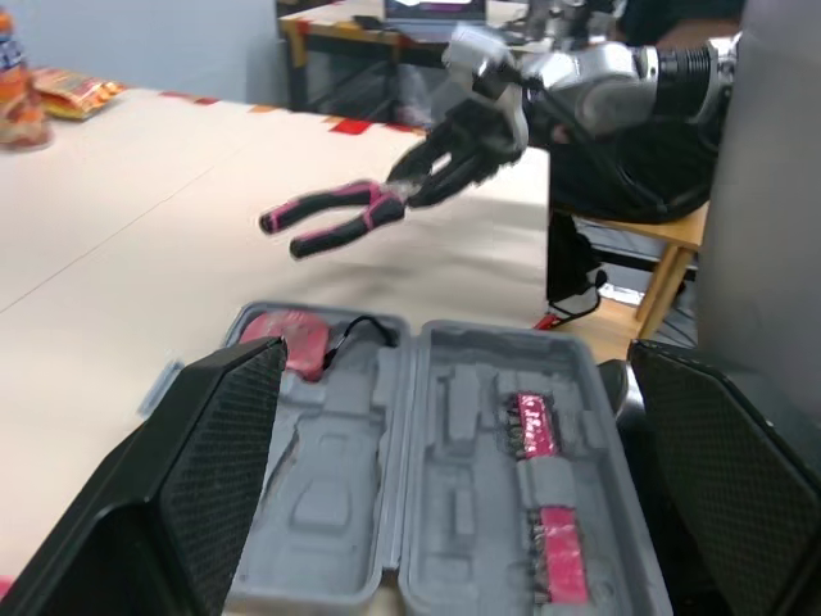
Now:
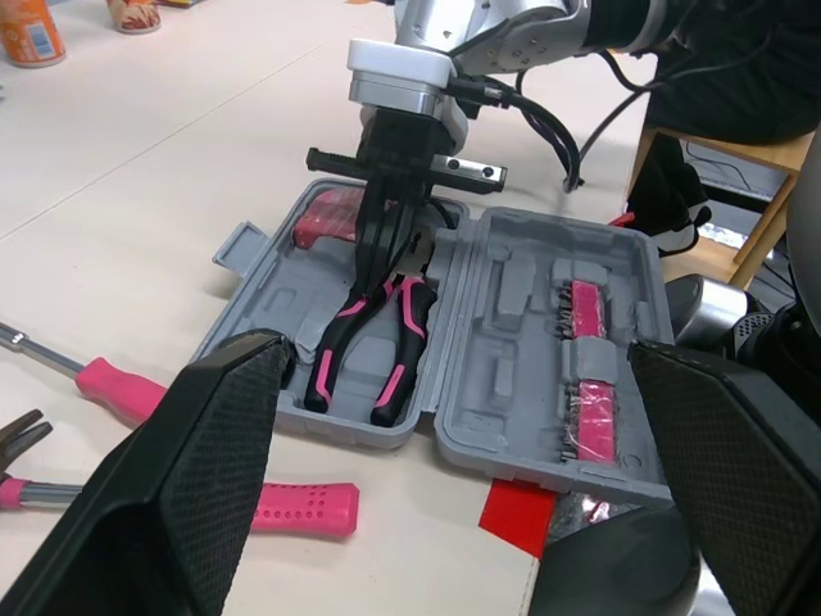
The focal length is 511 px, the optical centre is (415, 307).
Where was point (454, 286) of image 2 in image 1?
[402, 414]
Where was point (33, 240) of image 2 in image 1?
out of view
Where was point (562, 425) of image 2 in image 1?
[529, 559]
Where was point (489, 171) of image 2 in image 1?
moved
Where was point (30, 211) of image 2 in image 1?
out of view
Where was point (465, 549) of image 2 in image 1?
out of view
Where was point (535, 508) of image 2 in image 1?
out of view
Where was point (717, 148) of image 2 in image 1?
[612, 224]
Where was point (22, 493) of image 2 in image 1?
out of view
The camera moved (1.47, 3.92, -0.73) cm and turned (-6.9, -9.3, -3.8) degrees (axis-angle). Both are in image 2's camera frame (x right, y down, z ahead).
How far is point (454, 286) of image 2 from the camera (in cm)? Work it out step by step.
In image 1: (402, 414)
Lens distortion: small
Without the rotation = (402, 414) rotated by (6.9, 9.3, 3.8) degrees = (480, 353)
Shift in y = 353 − 286 = 67 px
Pixels from centre = 353 − 307 = 46 px
Depth = (focal length × move down − pixels from centre × move ahead) ÷ shift = (511 × 3.92 − 46 × (-0.73)) ÷ 67 = (2003.12 − (-33.58)) ÷ 67 = 2036.7 ÷ 67 = 30.4 cm
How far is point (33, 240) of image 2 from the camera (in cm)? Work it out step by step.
In image 1: out of view, so can't triangulate
Estimated depth ≈ 34.8 cm
